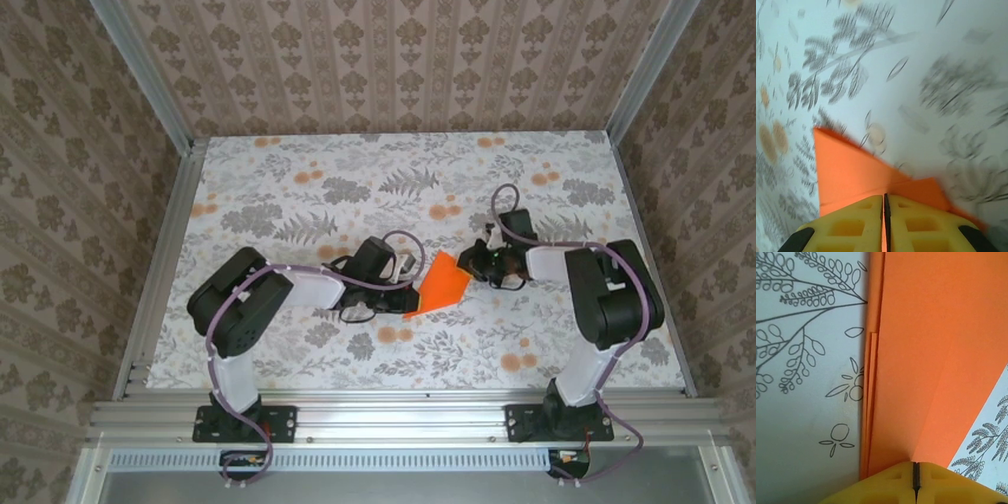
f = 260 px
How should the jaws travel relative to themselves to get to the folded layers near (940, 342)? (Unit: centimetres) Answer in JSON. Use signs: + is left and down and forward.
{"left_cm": -1.0, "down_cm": -4.2, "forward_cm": 2.8}

